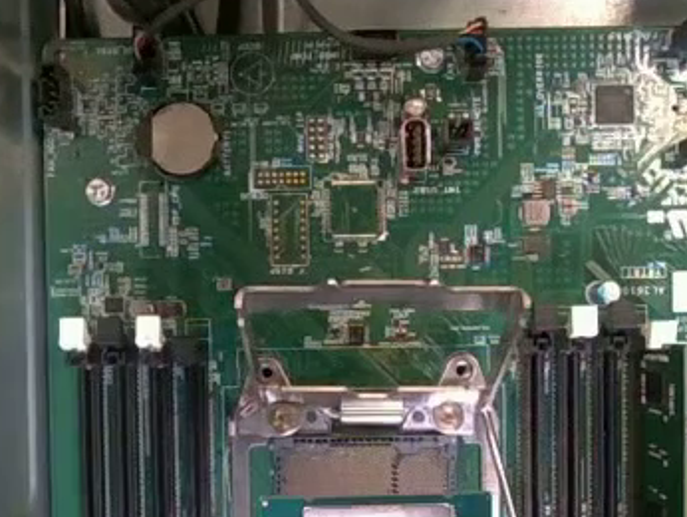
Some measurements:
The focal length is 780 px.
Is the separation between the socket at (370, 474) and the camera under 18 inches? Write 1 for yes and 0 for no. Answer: 1
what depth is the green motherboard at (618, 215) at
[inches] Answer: 8.9
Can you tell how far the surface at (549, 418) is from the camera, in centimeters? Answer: 21.8
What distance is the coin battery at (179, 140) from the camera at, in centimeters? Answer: 22.2
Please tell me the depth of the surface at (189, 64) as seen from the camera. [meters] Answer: 0.229
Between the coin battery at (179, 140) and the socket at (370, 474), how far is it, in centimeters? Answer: 10.8
